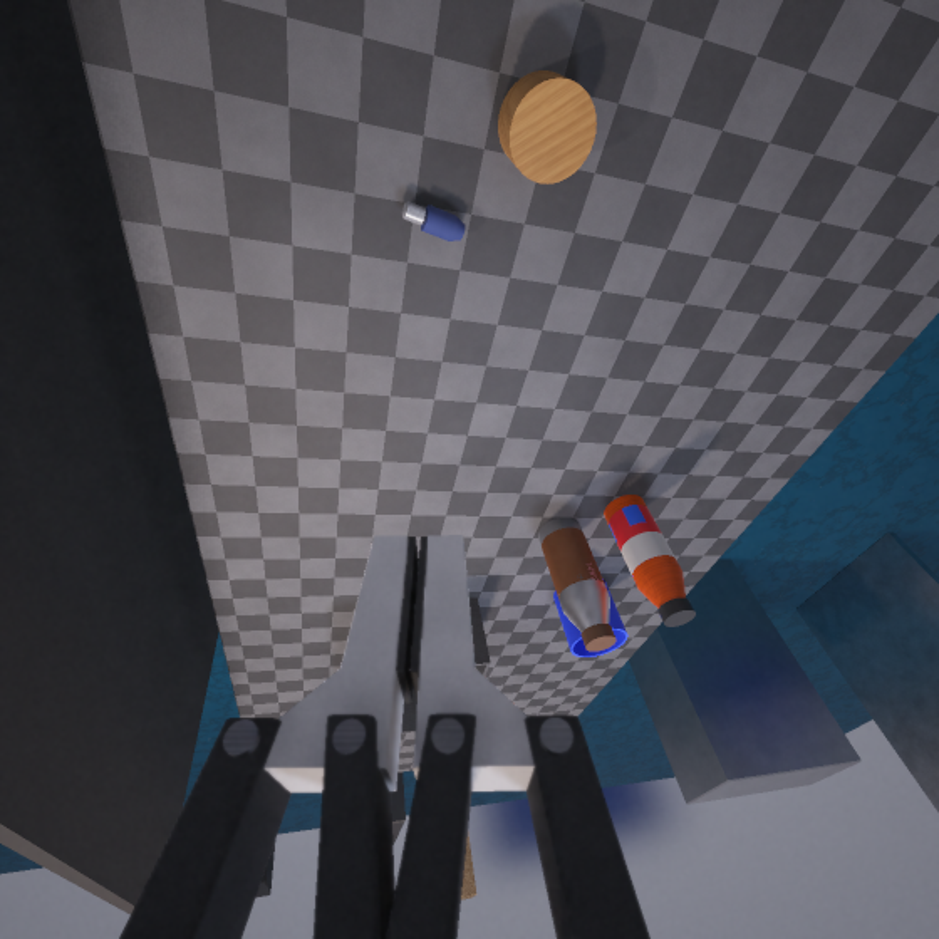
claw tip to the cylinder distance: 262 millimetres.
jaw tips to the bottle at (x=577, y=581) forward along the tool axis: 209 millimetres.
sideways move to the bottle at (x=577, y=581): 118 millimetres right.
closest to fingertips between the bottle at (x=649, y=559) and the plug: The plug.
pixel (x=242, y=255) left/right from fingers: 131 millimetres left.
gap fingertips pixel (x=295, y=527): 425 millimetres.
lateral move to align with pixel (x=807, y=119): 222 millimetres right.
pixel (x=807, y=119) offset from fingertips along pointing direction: 314 millimetres.
